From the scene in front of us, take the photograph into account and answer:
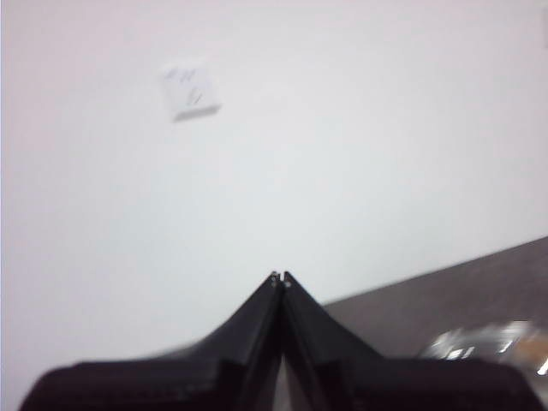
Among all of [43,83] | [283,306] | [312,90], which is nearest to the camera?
[283,306]

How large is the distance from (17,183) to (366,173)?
68.1cm

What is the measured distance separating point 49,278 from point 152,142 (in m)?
0.317

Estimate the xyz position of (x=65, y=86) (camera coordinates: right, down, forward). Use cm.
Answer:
(-38.6, -21.6, 70.3)

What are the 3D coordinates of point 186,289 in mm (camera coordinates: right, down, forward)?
(-191, 170, 790)

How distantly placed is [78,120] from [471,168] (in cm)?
84.0

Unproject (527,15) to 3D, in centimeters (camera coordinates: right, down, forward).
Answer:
(56.2, -43.3, 88.1)

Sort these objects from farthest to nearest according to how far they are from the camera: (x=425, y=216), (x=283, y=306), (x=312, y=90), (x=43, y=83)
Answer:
1. (x=425, y=216)
2. (x=312, y=90)
3. (x=43, y=83)
4. (x=283, y=306)

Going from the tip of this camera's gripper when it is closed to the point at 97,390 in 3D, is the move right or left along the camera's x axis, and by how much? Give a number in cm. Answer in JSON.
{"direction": "left", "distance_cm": 2.4}

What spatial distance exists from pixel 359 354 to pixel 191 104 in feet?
2.412

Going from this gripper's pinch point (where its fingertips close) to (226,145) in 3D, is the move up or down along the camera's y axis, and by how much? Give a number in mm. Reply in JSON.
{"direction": "up", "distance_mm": 148}

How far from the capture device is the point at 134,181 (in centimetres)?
74.5

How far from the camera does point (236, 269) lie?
0.815m

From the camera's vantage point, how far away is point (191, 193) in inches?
30.39

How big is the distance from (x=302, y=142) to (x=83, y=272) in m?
0.498

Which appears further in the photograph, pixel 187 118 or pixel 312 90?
pixel 312 90

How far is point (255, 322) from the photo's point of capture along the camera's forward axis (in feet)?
0.310

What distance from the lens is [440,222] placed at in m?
0.917

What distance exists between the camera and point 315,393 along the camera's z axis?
75 mm

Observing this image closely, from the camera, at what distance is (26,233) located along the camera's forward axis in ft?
2.340

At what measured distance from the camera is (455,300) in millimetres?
764

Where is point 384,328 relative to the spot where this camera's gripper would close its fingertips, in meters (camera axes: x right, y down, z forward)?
(0.193, 0.199, 0.587)

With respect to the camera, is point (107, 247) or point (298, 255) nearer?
point (107, 247)

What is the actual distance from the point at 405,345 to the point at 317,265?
0.864ft

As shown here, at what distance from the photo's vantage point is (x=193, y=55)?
2.449 feet

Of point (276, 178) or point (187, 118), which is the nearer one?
point (187, 118)

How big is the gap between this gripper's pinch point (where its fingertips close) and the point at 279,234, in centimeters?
69.7
